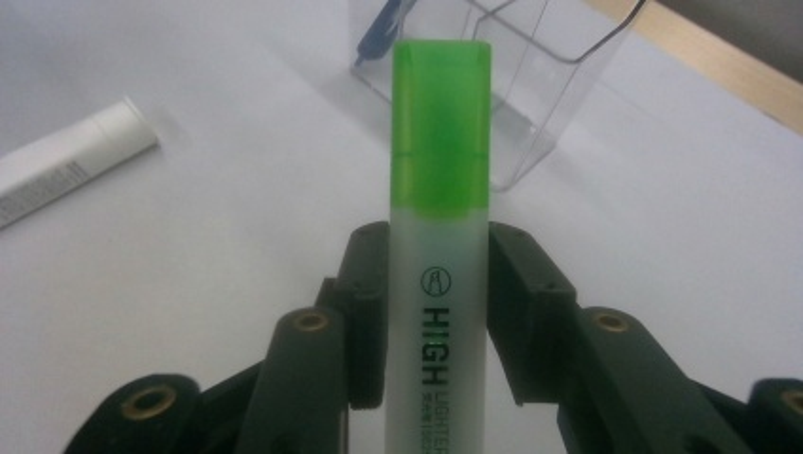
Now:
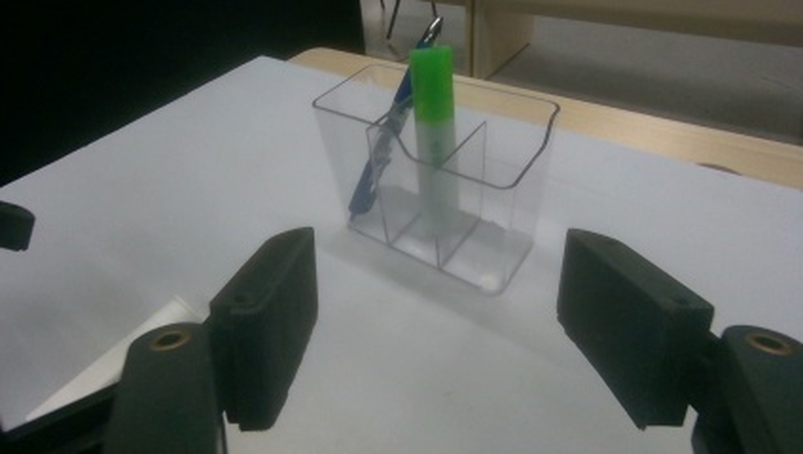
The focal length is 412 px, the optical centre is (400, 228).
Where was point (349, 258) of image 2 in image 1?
[345, 108]
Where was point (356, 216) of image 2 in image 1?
[364, 61]
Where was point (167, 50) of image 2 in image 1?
out of view
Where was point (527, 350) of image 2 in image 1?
hidden
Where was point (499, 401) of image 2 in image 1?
hidden
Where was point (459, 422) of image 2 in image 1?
hidden
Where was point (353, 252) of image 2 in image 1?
[351, 103]
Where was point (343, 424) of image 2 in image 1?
[303, 284]
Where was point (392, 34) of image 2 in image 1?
out of view
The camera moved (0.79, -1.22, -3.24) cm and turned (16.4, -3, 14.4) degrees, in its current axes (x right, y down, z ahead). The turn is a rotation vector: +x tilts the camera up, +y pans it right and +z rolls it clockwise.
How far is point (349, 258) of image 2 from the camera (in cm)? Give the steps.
In image 1: (345, 108)
Lens distortion: small
With the camera's turn undone = (345, 108) rotated by (-16.4, 3, -14.4) degrees = (356, 242)
Disparity in y = 242 - 258 = -16 px
Pixels from centre = 242 - 228 = 14 px
Depth = (focal length * move down - pixels from centre * move ahead) / disparity = (412 * (-1.22) - 14 * (-3.24)) / (-16) = (-502.64 - (-45.36)) / (-16) = -457.28 / (-16) = 28.6 cm
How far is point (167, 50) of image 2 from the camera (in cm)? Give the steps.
In image 1: out of view, so can't triangulate
Depth by eye: about 97.6 cm
